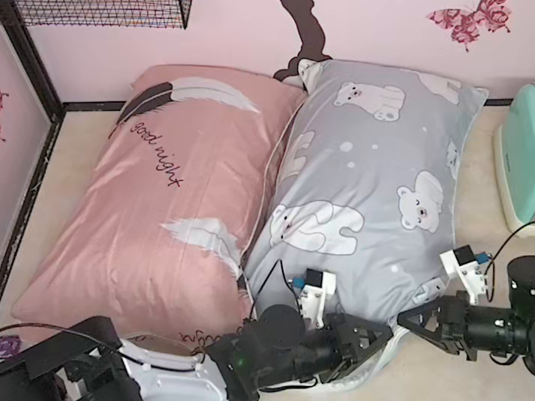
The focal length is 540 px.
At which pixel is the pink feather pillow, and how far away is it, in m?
(152, 230), 0.844 m
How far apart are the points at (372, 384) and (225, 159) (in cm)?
44.2
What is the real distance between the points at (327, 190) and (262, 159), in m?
0.202
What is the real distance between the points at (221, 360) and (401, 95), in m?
0.605
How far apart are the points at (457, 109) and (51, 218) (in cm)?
82.3
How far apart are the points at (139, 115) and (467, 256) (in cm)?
63.8
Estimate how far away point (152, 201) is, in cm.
88.7
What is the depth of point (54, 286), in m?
0.849
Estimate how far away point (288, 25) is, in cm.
114.0
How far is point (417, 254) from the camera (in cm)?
83.2
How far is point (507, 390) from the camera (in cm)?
84.2
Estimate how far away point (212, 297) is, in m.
0.808
